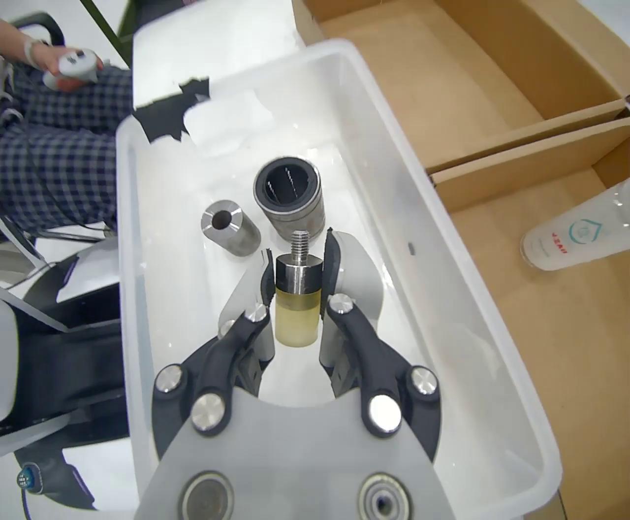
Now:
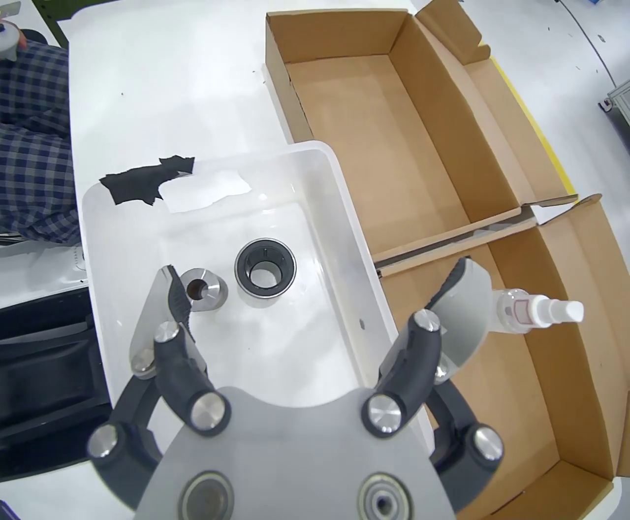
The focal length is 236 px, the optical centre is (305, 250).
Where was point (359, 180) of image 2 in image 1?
[403, 112]
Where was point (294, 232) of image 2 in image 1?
[332, 173]
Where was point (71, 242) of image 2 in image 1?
hidden
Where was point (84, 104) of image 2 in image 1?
[146, 95]
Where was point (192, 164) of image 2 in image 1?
[207, 85]
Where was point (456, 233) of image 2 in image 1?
[539, 130]
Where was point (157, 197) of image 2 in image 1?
[183, 130]
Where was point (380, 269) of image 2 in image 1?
[433, 175]
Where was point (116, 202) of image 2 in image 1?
[149, 139]
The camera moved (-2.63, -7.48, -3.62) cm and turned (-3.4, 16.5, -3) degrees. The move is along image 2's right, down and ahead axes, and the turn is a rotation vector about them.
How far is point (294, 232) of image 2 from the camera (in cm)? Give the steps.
In image 1: (332, 173)
Lens distortion: small
Without the rotation = (332, 173) rotated by (3.4, -16.5, 3) degrees = (268, 156)
Disparity in y = 156 - 232 = -76 px
Pixels from centre = 156 - 250 = -94 px
Depth = (focal length × move down - pixels from centre × move ahead) / disparity = (236 × (-7.48) - (-94) × (-3.62)) / (-76) = (-1765.28 - 340.28) / (-76) = -2105.56 / (-76) = 27.7 cm
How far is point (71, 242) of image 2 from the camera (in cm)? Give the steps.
In image 1: hidden, so can't triangulate
Depth by eye ≈ 42.3 cm
